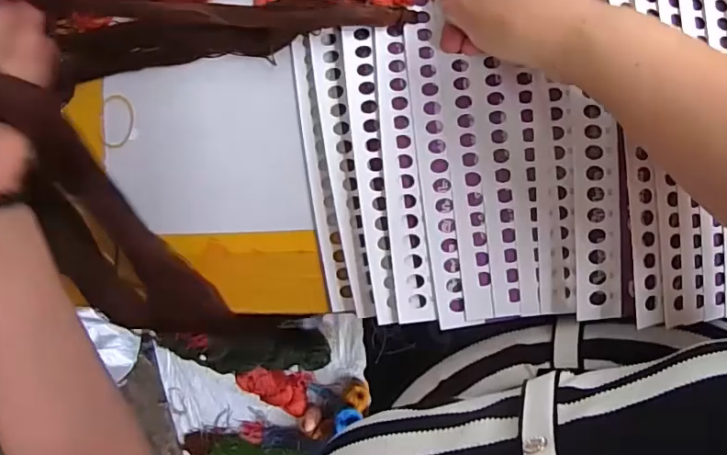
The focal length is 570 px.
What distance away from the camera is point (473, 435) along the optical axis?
28.0 cm

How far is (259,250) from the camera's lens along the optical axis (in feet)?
1.460

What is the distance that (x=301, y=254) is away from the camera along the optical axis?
1.437 feet

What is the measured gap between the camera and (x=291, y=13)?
1.330ft

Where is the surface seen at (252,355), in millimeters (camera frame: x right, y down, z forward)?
(-211, 239, 1036)

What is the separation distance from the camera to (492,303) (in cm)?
37.6

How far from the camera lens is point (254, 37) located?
16.64 inches

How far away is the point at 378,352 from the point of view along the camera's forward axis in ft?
1.769

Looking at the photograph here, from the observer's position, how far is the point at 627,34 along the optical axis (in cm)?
24.7

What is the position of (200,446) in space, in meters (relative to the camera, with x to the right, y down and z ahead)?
(-0.389, 0.501, 1.201)

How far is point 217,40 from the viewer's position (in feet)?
1.421

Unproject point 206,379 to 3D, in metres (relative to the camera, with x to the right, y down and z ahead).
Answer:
(-0.348, 0.330, 1.176)
